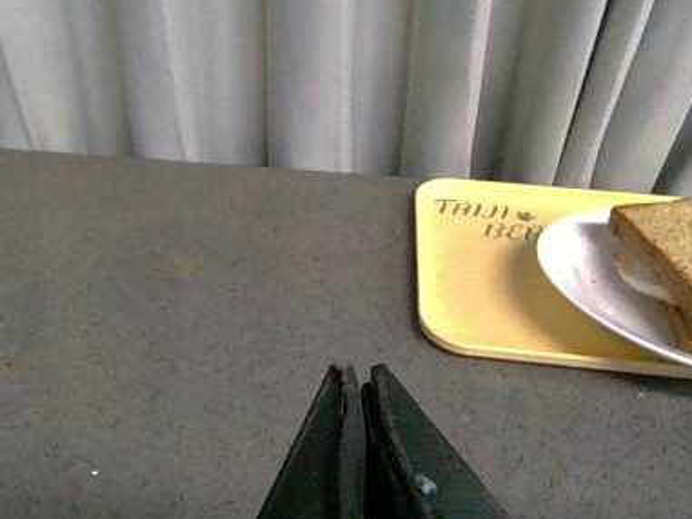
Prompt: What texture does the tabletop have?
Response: The tabletop is dark grey-brown with fine speckles.

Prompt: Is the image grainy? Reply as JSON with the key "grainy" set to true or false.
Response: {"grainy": true}

Prompt: Please determine how far apart the surface at (69, 224) and the plate at (589, 282) are.
Response: 41.3 cm

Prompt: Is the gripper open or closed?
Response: Closed, or very nearly so

Prompt: Of the two, the surface at (84, 345) and the surface at (249, 260), which is closest to the camera?
Response: The surface at (84, 345)

Prompt: I'd like the distance from the camera to the plate at (589, 282).
Response: 51.5 cm

